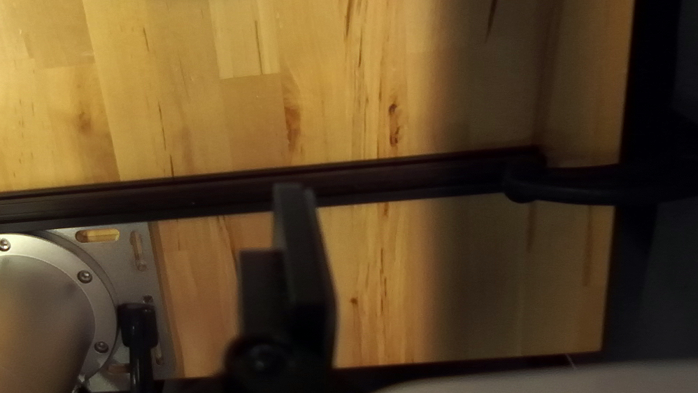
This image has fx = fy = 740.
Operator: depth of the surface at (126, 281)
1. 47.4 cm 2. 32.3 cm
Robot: 1. 47.4 cm
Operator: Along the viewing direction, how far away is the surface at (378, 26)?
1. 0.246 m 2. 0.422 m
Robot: 2. 0.422 m
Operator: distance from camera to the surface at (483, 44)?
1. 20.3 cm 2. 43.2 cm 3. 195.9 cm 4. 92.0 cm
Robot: 2. 43.2 cm
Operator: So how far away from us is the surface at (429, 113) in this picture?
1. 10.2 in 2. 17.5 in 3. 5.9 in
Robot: 2. 17.5 in
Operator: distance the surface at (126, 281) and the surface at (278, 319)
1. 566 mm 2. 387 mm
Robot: 2. 387 mm
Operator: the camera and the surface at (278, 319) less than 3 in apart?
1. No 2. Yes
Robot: 1. No
